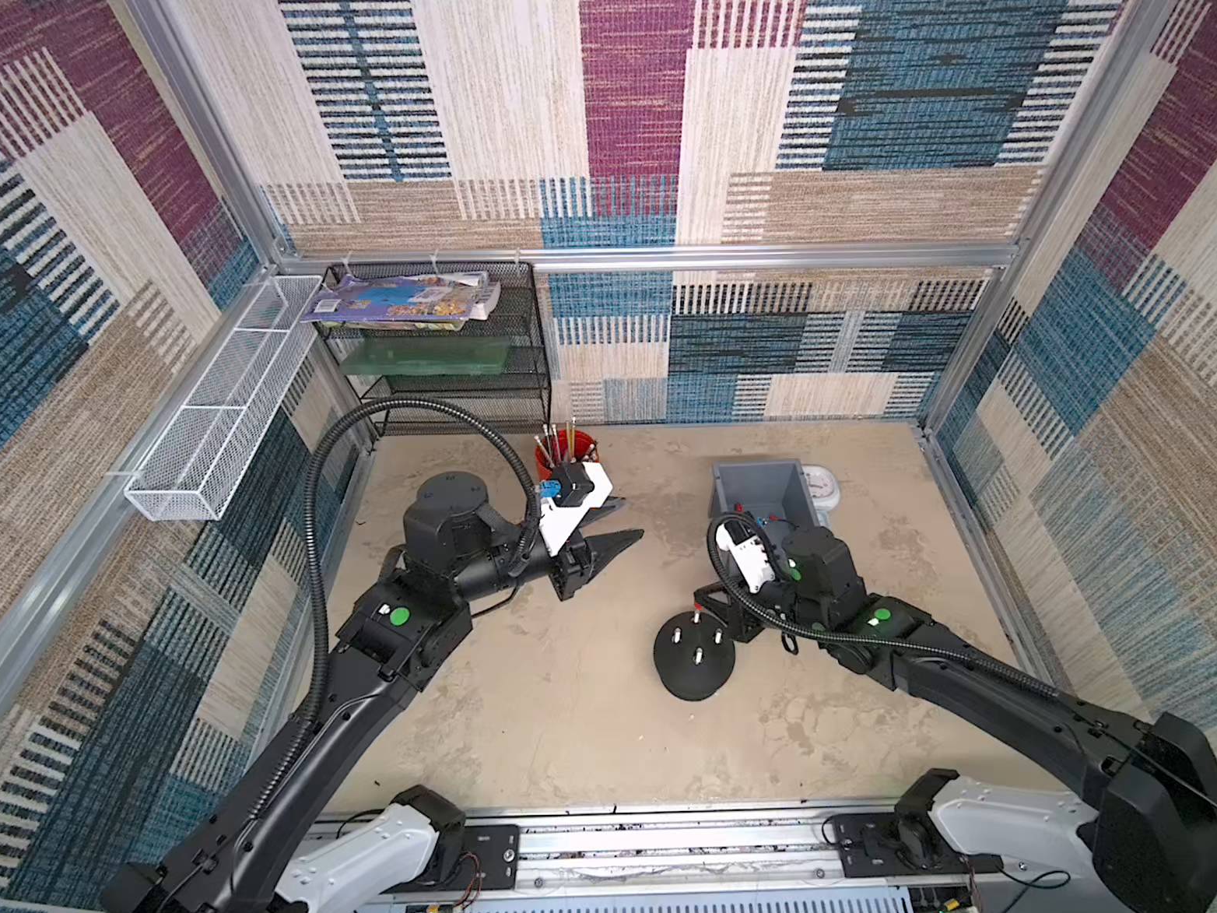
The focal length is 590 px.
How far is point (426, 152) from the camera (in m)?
0.835
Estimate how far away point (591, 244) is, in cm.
95.5
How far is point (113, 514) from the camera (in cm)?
62.0
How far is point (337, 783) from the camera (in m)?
0.440
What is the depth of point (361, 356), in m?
1.010
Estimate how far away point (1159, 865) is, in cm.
40.2
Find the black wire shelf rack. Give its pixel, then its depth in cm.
(476, 373), 95.7 cm
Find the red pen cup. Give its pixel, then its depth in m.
(564, 448), 1.022 m
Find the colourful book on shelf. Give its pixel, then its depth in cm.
(447, 301), 83.1 cm
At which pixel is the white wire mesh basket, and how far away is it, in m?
(184, 476), 0.705 m
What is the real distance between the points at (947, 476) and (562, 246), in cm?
87.6
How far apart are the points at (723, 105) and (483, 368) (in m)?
0.511
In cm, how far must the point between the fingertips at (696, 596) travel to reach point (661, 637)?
10.8
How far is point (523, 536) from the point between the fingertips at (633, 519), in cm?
12.5
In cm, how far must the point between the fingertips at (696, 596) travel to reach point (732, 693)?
19.3
